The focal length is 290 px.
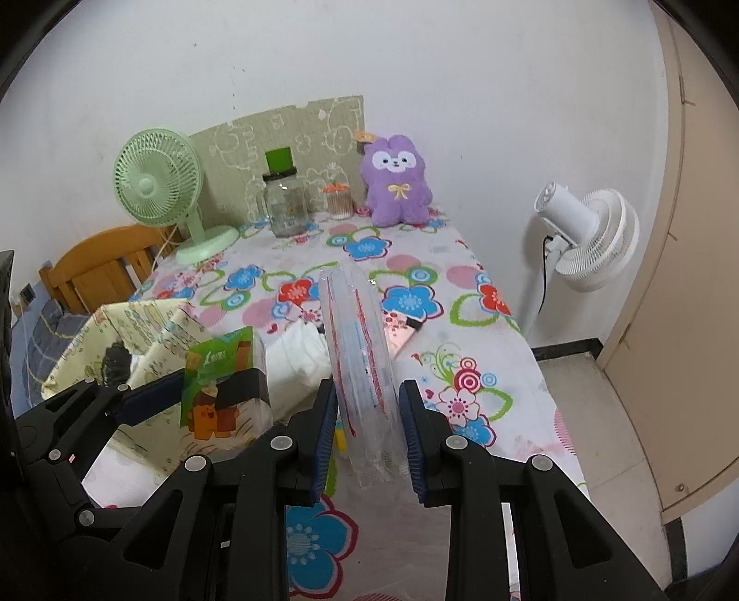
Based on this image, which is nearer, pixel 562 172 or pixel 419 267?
pixel 419 267

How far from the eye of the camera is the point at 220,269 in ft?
1.635

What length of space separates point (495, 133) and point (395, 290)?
1.720ft

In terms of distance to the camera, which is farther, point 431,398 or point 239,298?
point 239,298

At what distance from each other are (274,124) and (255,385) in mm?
645

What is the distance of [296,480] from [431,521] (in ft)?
0.517

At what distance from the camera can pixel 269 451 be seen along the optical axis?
73 millimetres

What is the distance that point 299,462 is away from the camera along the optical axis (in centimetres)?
7.4

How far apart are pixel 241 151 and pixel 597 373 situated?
5.277 feet

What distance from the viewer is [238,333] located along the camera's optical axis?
15.0cm

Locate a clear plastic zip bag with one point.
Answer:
(363, 361)

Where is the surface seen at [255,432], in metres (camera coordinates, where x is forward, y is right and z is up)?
(0.112, -0.049, -0.051)

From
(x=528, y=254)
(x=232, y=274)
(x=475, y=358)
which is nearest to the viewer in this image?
(x=475, y=358)

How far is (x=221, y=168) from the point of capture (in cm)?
58.0

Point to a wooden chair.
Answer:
(102, 268)

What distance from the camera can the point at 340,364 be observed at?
0.120 m

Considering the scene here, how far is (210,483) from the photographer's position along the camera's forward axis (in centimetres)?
6.0

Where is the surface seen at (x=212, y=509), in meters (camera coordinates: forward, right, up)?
(0.057, -0.043, -0.053)

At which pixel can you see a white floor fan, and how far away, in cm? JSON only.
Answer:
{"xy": [582, 236], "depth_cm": 50.8}

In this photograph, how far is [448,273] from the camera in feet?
1.326
